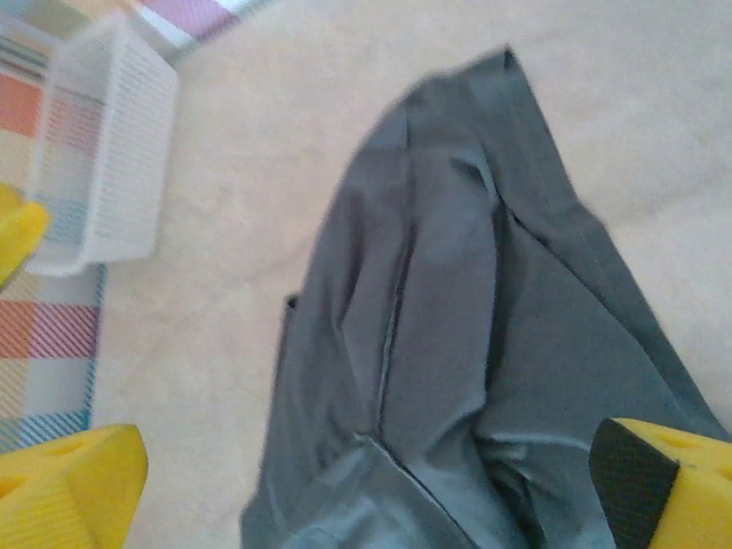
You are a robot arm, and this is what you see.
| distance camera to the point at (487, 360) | 30.4 centimeters |
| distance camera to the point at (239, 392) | 48.8 centimeters |
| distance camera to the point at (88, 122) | 74.4 centimeters |
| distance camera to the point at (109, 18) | 58.2 centimeters |
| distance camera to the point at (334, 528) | 32.4 centimeters |
